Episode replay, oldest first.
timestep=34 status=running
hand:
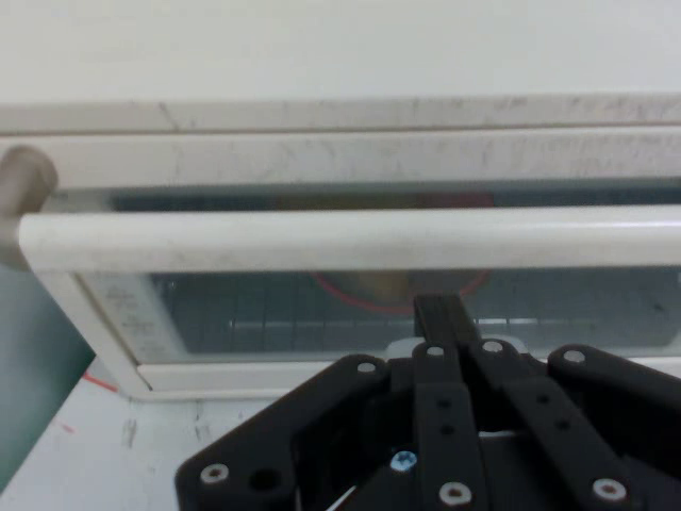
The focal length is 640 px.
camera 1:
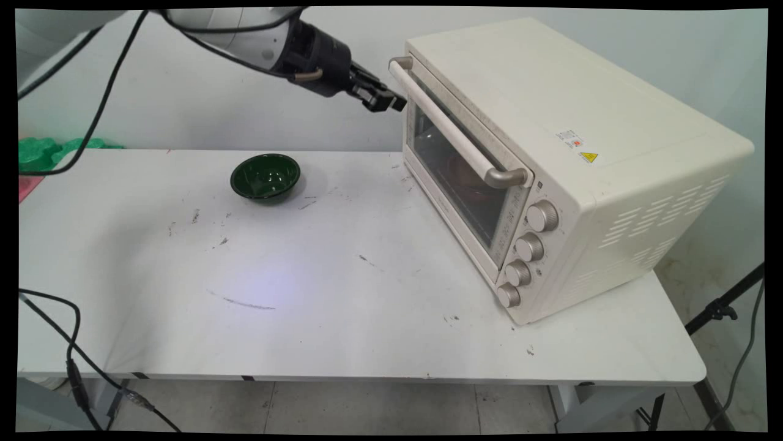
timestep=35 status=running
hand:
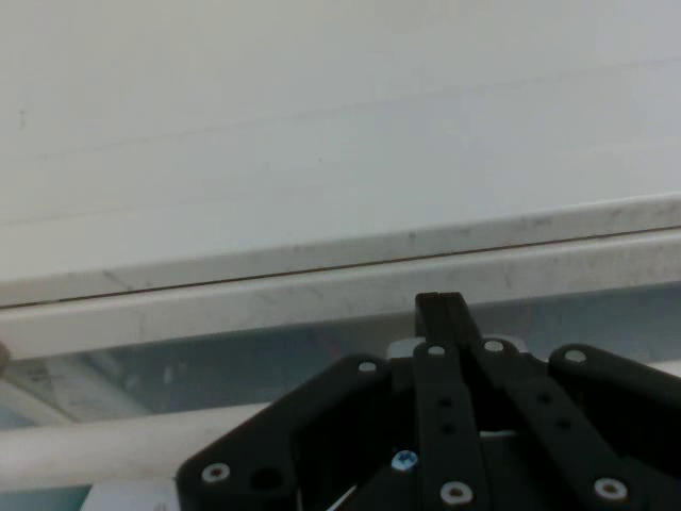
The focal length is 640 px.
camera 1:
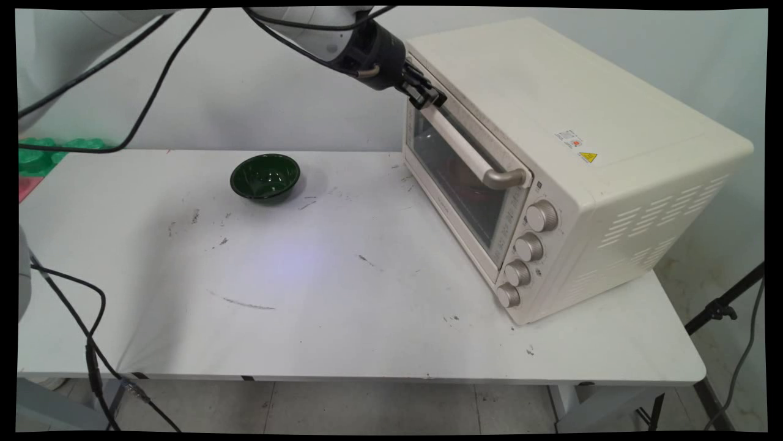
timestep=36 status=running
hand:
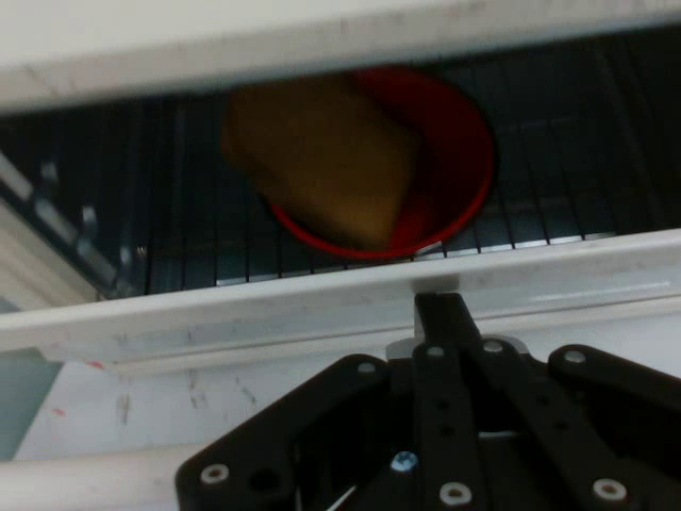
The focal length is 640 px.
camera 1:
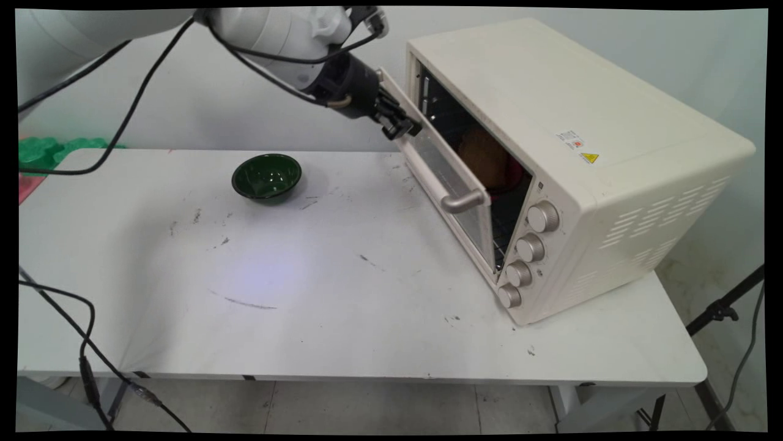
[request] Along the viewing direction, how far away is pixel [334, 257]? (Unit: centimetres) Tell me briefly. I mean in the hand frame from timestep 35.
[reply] 19.6 cm from the camera.
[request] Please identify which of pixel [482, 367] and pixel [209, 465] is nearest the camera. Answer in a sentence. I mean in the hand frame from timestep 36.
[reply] Pretty sure it's pixel [209, 465].
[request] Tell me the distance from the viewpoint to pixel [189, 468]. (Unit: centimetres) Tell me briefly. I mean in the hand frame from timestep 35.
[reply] Around 10.8 cm.
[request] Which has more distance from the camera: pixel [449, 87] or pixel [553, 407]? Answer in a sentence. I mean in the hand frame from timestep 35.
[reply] I'd go with pixel [449, 87].
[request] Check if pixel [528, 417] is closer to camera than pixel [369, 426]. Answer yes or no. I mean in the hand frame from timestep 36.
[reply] yes
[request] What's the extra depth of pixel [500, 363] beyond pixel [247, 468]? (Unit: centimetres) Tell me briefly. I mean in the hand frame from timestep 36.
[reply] Around 3.0 cm deeper.
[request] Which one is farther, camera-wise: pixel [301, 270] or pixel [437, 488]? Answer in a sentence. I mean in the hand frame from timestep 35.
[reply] Pixel [301, 270] is deeper.
